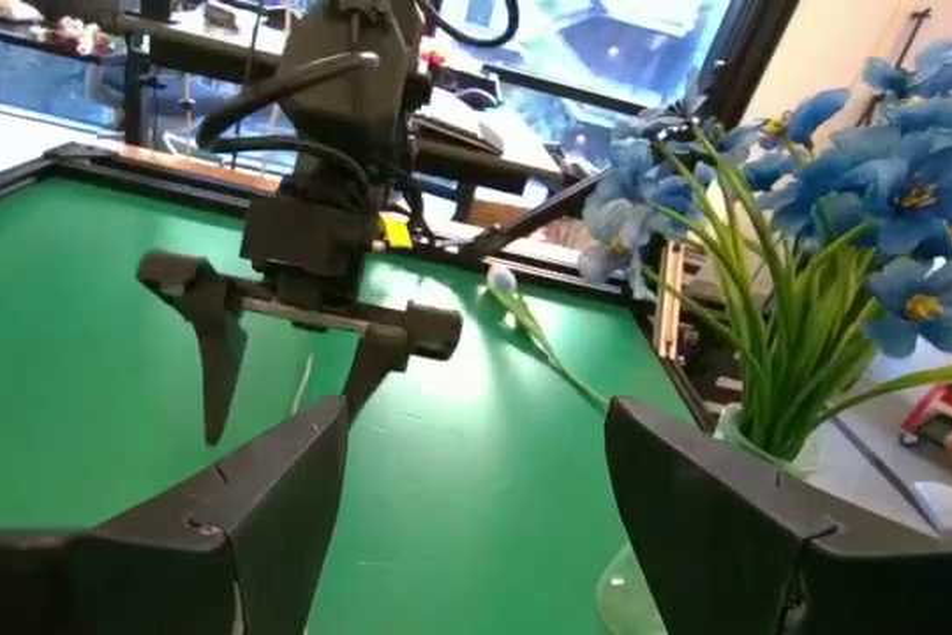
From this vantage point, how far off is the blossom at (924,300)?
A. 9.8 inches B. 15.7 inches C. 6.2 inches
C
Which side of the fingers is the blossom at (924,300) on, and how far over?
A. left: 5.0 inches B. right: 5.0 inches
B
